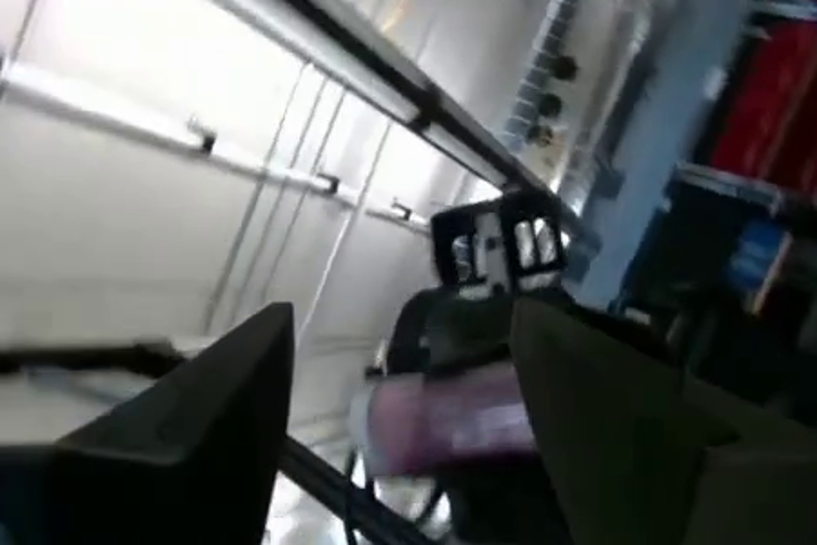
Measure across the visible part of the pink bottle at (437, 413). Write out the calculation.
Real size ~ 2.6 cm
Opposite edges: (432, 379), (448, 472)
Apparent size = sqrt((448 - 432)**2 + (472 - 379)**2) = 94 px
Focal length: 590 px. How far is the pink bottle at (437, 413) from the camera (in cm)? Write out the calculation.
Depth = focal length * real size / apparent size = 590 * 2.6 / 94 = 16.3 cm
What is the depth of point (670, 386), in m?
0.07
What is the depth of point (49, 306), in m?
2.19
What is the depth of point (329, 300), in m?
3.59
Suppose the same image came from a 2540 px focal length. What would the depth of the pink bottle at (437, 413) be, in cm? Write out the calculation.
Depth = focal length * real size / apparent size = 2540 * 2.6 / 94 = 70.3 cm
